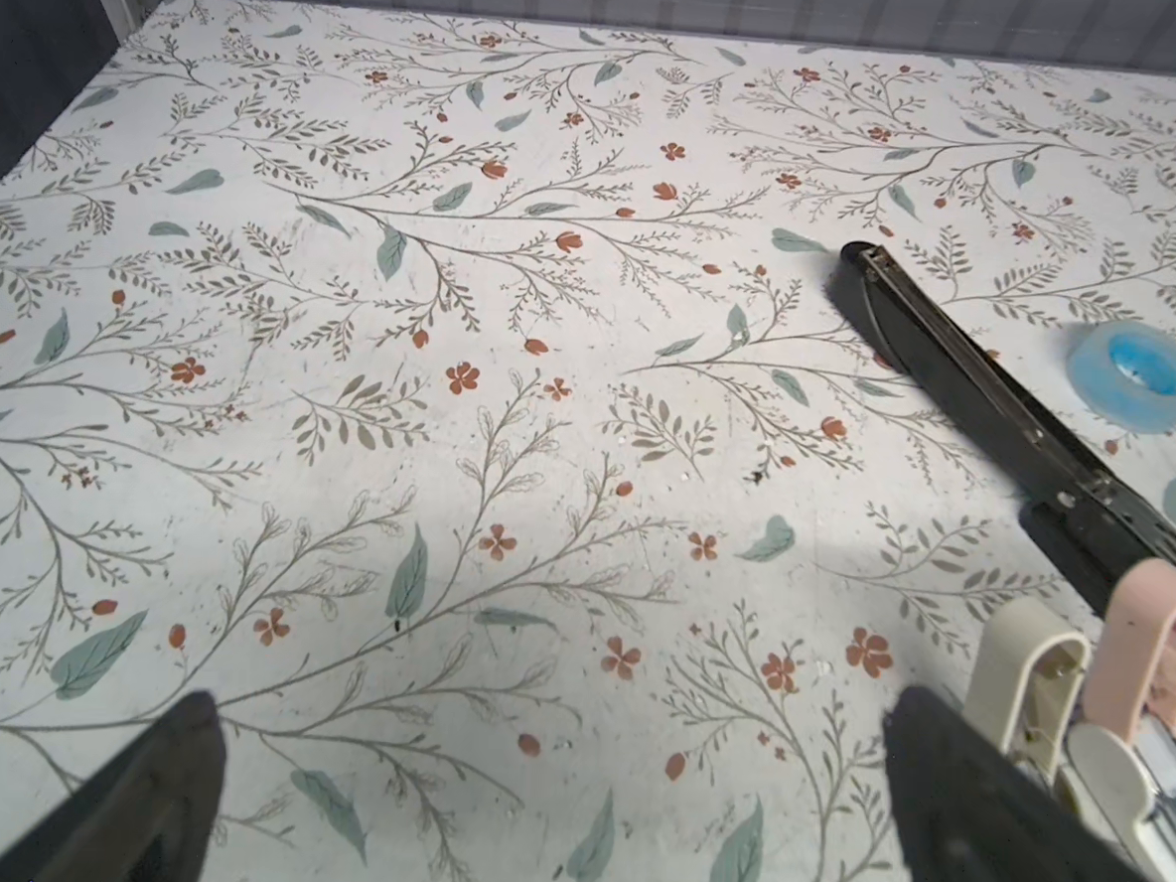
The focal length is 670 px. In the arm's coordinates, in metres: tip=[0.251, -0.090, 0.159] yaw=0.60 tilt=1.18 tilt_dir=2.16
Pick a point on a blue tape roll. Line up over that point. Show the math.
Blue tape roll: pixel (1137, 375)
Going straight down, the gripper lands at: (527, 862)
Error right in the image ≈ 0.302 m
Error up in the image ≈ 0.183 m
Image right, in the arm's axes = (cos(yaw), sin(yaw)) = (cos(0.60), sin(0.60)) = (0.825, 0.565)
Image up, in the arm's axes = (-sin(yaw), cos(yaw)) = (-0.565, 0.825)
Move = error right · image right + error up · image up = 0.302 · (0.825, 0.565) + 0.183 · (-0.565, 0.825) = (0.146, 0.322) m
Target = tip + move = (0.251, -0.090) + (0.146, 0.322) = (0.397, 0.232) m
Length of the move = √(0.146² + 0.322²) = 0.354 m
Lined up before the move (within 0.02 m)? 0.354 ≥ 0.02, so no
